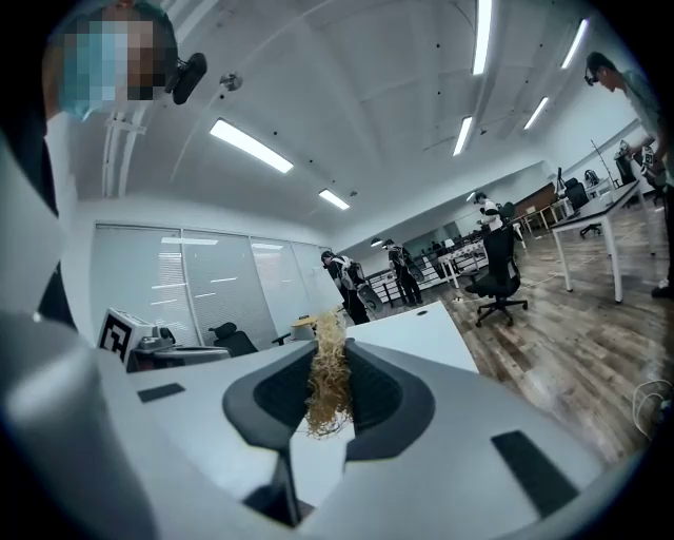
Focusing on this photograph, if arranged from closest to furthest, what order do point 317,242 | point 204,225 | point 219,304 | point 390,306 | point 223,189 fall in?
point 219,304, point 204,225, point 223,189, point 390,306, point 317,242

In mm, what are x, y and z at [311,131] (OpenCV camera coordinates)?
(-459, -2492, 2404)

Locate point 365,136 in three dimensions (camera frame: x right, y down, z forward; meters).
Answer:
(0.644, -2.777, 2.827)

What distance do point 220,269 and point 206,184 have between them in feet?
5.622

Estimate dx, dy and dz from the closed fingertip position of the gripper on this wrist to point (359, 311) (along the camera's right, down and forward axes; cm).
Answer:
(34.4, 60.1, 209.0)

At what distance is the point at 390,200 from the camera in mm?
4638

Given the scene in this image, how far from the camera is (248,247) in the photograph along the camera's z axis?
2523 millimetres

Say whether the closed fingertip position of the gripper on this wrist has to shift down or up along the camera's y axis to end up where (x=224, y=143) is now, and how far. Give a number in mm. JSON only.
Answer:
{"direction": "up", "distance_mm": 2028}

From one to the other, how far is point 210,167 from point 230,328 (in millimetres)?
2689

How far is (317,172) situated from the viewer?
3448mm

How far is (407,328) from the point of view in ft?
2.124

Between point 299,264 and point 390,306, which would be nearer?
point 299,264

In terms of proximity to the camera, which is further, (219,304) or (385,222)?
(385,222)

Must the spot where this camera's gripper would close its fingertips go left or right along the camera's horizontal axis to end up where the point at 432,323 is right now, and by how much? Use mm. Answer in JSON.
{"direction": "right", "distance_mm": 407}

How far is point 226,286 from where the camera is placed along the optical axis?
196.0 cm

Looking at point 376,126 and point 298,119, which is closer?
point 298,119

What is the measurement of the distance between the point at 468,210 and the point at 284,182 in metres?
6.310

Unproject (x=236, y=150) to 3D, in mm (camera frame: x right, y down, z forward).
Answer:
(-1701, -1974, 2090)

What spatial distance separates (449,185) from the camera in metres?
3.810

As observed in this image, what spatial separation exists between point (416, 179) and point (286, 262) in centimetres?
442.7

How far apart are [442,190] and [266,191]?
15.846 feet

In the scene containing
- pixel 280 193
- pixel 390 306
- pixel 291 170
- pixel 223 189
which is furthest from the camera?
pixel 390 306

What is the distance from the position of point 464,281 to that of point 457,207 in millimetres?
3448

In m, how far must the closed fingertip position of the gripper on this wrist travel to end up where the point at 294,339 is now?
2.779

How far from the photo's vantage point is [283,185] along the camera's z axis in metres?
3.358

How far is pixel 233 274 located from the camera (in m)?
2.115

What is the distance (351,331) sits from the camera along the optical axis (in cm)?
92.3
